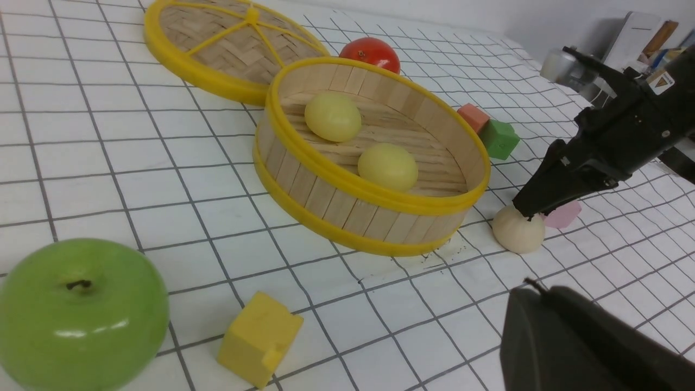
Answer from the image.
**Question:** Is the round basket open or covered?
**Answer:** Open

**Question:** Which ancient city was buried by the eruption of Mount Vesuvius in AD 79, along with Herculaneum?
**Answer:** Pompeii

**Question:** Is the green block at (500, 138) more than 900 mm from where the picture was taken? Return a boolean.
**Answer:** False

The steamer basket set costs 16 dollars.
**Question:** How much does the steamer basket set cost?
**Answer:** 16 dollars

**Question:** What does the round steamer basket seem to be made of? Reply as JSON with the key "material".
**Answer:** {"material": "bamboo or wood"}

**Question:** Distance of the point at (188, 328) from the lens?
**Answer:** Estimated at 308 mm.

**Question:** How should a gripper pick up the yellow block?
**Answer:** Grip it gently by two opposite sides and lift it straight up.

